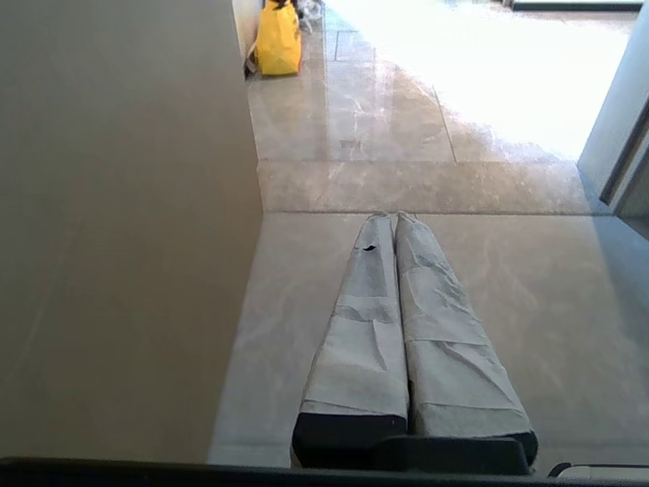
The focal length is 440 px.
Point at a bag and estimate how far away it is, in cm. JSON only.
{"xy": [279, 38], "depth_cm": 172.1}
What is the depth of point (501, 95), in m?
1.714
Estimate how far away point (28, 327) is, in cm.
31.9
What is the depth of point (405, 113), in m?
1.607
